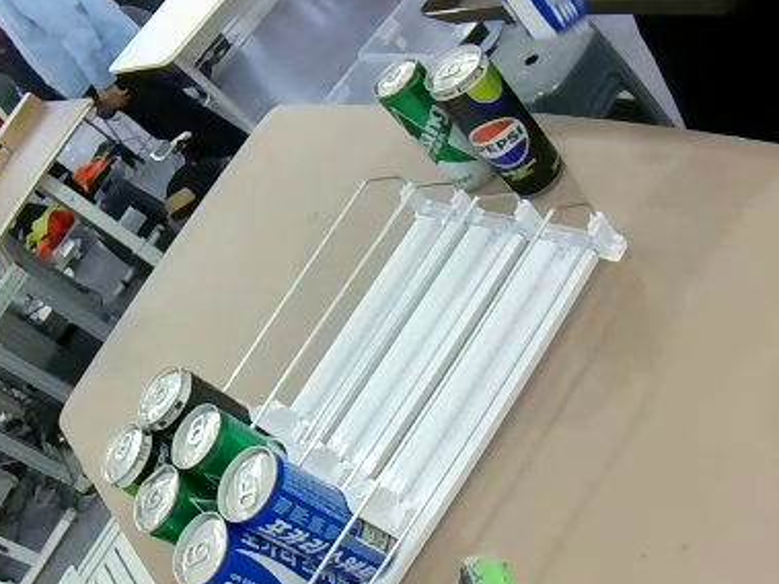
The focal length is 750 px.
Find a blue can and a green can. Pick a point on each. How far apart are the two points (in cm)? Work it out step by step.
Blue can: at (225, 562), depth ≈ 45.3 cm
Green can: at (169, 498), depth ≈ 52.0 cm
Difference across the image ≈ 5.6 cm
Depth difference = 52.0 - 45.3 = 6.7 cm
Distance = sqrt(difference across the image^2 + depth difference^2) = sqrt(5.6^2 + 6.7^2) = 8.7 cm
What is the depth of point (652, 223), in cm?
52.0
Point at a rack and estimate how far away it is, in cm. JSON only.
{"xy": [401, 381], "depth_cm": 61.6}
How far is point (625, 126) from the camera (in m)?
0.586
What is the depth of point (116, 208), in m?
3.256
